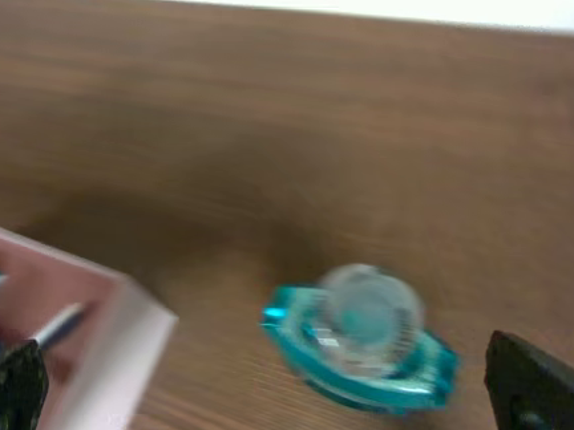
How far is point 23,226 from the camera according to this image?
1.178 feet

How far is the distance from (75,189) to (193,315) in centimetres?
16.6

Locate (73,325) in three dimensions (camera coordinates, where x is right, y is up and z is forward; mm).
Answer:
(-162, -85, 316)

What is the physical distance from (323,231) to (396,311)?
208 mm

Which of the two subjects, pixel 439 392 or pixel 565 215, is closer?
pixel 439 392

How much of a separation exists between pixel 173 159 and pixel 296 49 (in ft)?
0.56

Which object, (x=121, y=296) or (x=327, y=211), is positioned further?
(x=327, y=211)

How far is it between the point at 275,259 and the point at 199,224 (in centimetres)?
7.0

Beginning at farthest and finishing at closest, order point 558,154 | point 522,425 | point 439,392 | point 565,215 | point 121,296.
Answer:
point 558,154
point 565,215
point 121,296
point 439,392
point 522,425

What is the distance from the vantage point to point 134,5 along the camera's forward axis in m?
0.48

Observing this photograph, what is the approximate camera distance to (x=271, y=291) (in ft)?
1.05

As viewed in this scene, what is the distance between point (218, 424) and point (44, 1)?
0.53 metres

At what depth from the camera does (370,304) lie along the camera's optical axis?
13.4 cm

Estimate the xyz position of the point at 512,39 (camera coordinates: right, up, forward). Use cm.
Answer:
(21.0, 16.5, 41.7)

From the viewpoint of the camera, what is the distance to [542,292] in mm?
309

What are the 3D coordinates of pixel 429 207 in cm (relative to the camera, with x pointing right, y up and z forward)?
(11.0, 0.6, 34.4)

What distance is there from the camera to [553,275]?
315 millimetres

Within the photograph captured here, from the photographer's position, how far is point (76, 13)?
0.49m

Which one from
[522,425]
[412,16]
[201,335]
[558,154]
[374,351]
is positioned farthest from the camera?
[412,16]

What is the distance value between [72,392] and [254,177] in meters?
0.22

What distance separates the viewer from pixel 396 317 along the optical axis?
133 mm

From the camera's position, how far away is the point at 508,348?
0.08 m

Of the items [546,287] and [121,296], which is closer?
[121,296]
